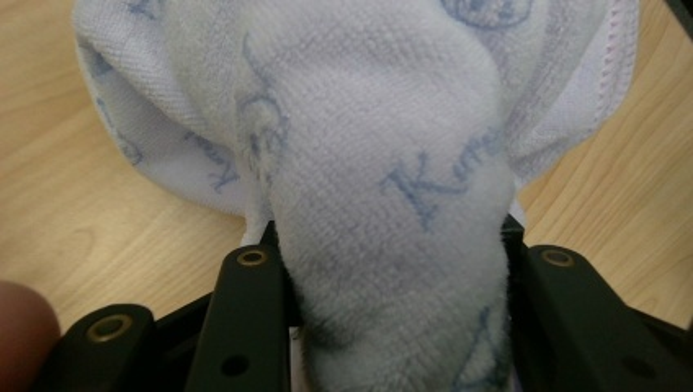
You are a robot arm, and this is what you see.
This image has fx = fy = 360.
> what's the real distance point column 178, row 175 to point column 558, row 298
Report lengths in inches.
5
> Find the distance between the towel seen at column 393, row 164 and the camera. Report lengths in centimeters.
7
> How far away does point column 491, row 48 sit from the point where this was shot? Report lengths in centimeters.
7
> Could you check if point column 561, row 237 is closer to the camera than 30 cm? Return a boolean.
true
